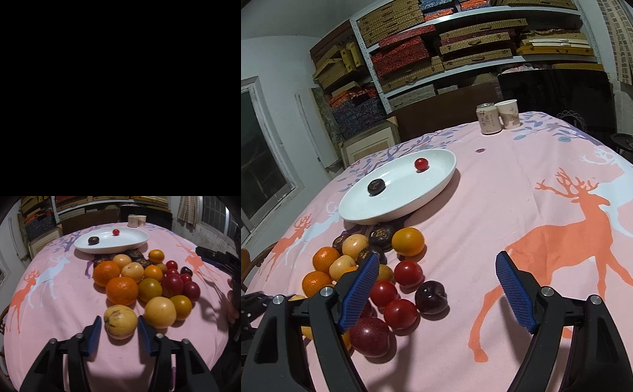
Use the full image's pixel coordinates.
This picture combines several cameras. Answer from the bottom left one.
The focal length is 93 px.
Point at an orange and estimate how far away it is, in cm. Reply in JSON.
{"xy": [121, 291], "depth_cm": 11.6}
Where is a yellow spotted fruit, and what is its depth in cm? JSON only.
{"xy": [120, 322], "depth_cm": 9.1}
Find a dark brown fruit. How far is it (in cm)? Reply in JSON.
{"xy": [93, 240], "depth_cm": 26.7}
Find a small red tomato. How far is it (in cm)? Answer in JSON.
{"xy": [115, 232], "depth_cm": 31.7}
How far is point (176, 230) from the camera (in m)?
1.171
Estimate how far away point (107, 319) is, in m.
0.097
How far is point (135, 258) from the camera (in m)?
0.196
